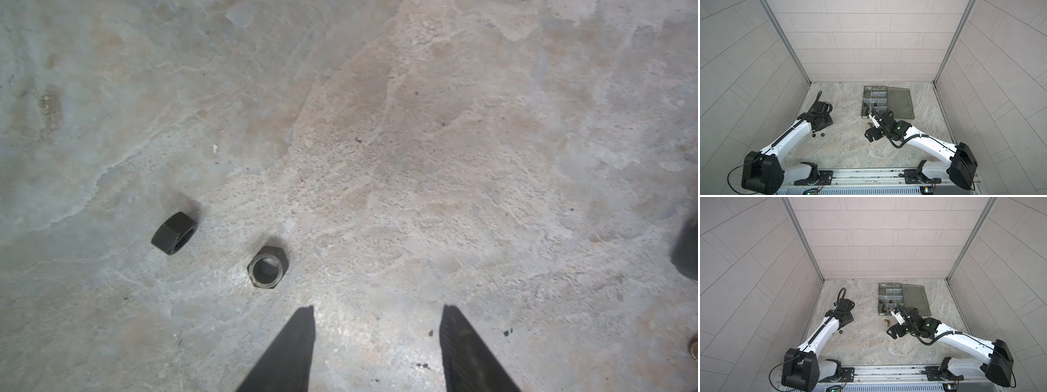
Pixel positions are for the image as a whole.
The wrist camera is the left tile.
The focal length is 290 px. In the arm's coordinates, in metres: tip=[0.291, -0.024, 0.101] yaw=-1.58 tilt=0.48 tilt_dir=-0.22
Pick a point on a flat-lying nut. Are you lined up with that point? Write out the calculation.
Flat-lying nut: at (268, 266)
Where the gripper would land: (359, 239)
Gap right in the picture ~ -0.057 m
Gap up in the picture ~ -0.015 m
Picture right, in the arm's axes = (cos(yaw), sin(yaw)) = (cos(-1.58), sin(-1.58)) = (-0.009, -1.000)
Picture up, in the arm's axes = (-sin(yaw), cos(yaw)) = (1.000, -0.009)
Move = gap right * picture right + gap up * picture up = -0.057 * (-0.009, -1.000) + (-0.015) * (1.000, -0.009) = (-0.014, 0.057) m
New position = tip + move = (0.291, -0.024) + (-0.014, 0.057) = (0.277, 0.033) m
Distance to move = sqrt((-0.014)**2 + 0.057**2) = 0.059 m
Lined up (within 0.02 m)? 0.059 >= 0.02, so no
